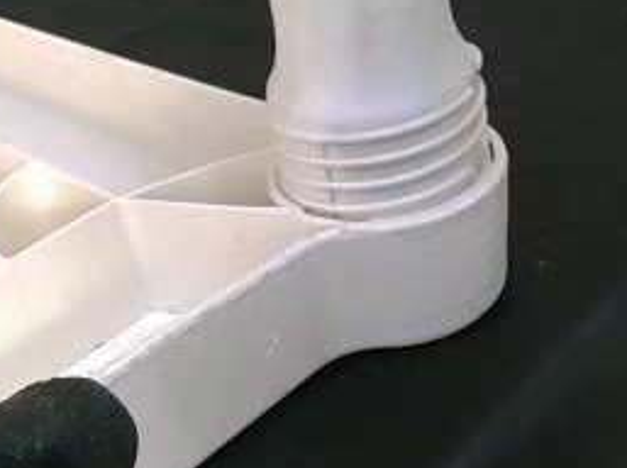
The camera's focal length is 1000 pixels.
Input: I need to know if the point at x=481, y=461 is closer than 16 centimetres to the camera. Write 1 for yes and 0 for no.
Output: 0
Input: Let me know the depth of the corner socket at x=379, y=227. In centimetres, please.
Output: 22.6 centimetres
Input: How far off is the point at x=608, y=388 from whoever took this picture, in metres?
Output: 0.244 metres
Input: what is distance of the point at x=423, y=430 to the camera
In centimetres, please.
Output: 22.6 centimetres
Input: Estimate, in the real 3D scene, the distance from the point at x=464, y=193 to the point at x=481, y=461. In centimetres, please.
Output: 6.2 centimetres
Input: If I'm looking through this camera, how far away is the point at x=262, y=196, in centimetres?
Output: 27.4 centimetres
